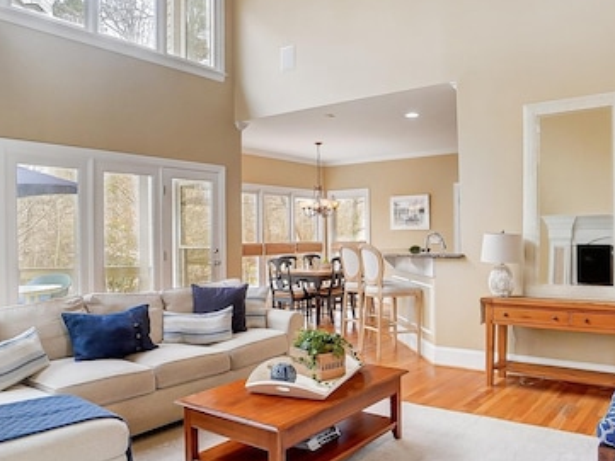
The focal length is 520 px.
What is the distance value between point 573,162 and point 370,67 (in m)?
2.25

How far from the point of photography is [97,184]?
5.24 meters

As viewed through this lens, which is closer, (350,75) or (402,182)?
(350,75)

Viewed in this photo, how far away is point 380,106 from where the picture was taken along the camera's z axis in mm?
5916

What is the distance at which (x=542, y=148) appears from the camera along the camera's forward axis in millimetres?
4491

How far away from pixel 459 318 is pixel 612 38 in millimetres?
2768

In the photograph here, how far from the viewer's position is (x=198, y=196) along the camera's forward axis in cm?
621

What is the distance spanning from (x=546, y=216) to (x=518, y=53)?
149cm

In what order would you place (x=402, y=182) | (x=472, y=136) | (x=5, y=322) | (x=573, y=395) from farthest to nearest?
(x=402, y=182)
(x=472, y=136)
(x=573, y=395)
(x=5, y=322)

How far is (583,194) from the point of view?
14.1ft

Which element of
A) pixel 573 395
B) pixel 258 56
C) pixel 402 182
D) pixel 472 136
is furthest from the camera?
pixel 402 182

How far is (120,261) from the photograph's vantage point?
5.42 meters

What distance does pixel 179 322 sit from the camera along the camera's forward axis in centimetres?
416

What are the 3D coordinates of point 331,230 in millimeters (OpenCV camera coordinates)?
(491, 0, 10372)

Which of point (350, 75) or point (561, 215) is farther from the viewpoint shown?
point (350, 75)

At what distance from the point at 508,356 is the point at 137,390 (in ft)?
10.7

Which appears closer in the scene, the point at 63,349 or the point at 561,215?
the point at 63,349

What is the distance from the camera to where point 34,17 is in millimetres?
4768

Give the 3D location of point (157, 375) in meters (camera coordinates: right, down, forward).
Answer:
(-0.98, 0.95, 3.46)

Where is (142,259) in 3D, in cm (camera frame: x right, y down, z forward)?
(-175, 31, 561)

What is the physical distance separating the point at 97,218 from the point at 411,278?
11.8 feet

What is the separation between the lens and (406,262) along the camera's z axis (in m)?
6.18

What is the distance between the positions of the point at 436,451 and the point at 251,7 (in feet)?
18.0
